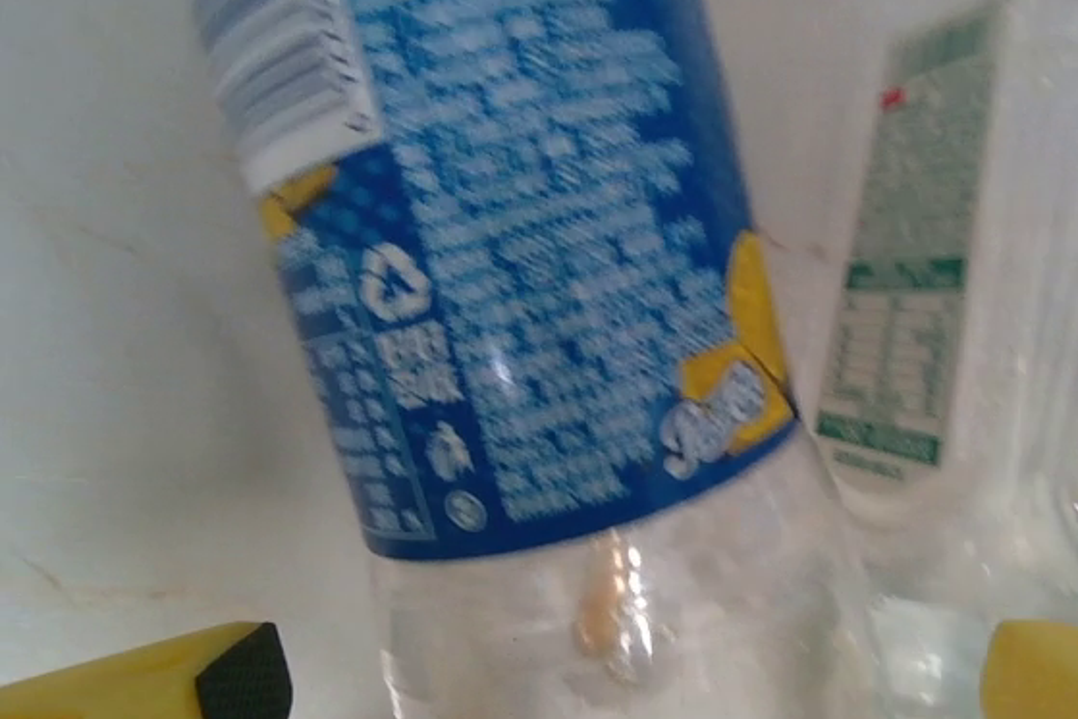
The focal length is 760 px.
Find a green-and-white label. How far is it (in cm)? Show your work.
Pixel: (907, 299)
Edges: (873, 486), (938, 26)
Size in the image = √((938 − 873)² + (486 − 26)²) = 465 px
True size ≈ 7.2 cm
Distance = focal length × true size / size in the image = 760 × 7.2 / 465 = 11.8 cm
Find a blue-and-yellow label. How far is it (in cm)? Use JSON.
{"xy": [560, 299], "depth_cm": 6.8}
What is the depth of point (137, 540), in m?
0.107
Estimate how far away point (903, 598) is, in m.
0.121
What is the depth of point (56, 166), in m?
0.100
